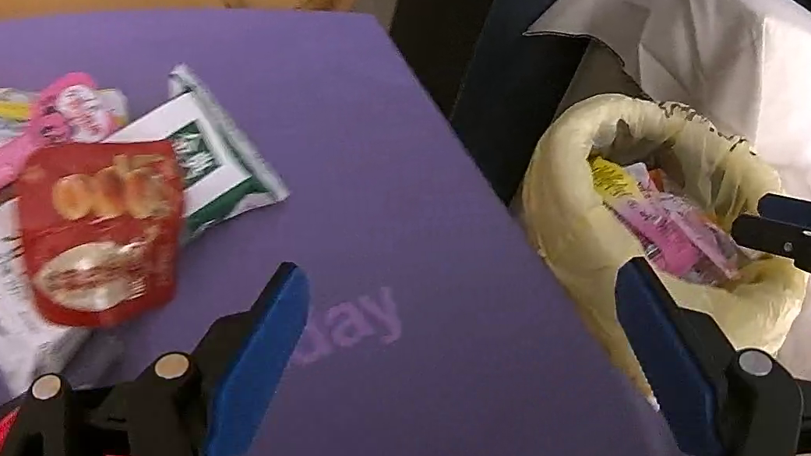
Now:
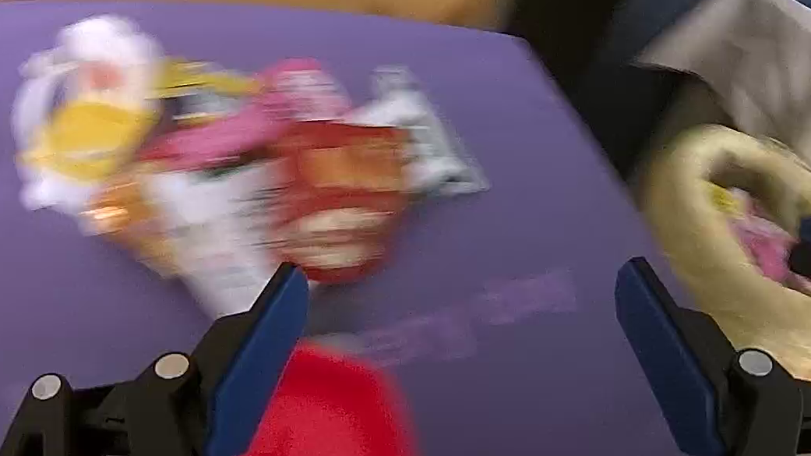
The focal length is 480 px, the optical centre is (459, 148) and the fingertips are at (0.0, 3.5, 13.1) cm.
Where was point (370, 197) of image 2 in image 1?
[136, 224]
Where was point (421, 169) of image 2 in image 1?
[212, 183]
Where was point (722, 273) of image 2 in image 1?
[609, 272]
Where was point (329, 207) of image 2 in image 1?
[87, 241]
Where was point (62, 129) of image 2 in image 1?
out of view
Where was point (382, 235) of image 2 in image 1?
[146, 268]
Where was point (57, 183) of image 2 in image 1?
out of view
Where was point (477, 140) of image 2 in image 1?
[283, 143]
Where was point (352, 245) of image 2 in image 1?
[115, 281]
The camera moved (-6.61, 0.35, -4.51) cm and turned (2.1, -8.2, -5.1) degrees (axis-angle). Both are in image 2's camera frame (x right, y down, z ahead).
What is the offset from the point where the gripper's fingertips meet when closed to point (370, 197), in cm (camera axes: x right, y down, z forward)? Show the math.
Match in image 1: (136, 224)
Lens distortion: too large to triangulate
Depth by eye ≈ 21.1 cm
Right of the camera = (x - centre x) · depth / focal length = (370 - 459) · 21.1 / 480 = -3.9 cm
Down from the camera = (y - centre y) · depth / focal length = (197 - 148) · 21.1 / 480 = 2.2 cm
Offset = (right, down, depth) - fingertips = (-3.9, 2.2, 21.1) - (0.0, 3.5, 13.1) = (-3.9, -1.3, 8.0) cm
Between the fingers? no
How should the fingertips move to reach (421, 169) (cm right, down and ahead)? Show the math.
Match in image 1: (212, 183)
Lens distortion: too large to triangulate
Depth by eye ≈ 25.1 cm
Right of the camera = (x - centre x) · depth / focal length = (421 - 459) · 25.1 / 480 = -2.0 cm
Down from the camera = (y - centre y) · depth / focal length = (169 - 148) · 25.1 / 480 = 1.1 cm
Offset = (right, down, depth) - fingertips = (-2.0, 1.1, 25.1) - (0.0, 3.5, 13.1) = (-2.0, -2.4, 12.0) cm
Between the fingers? no
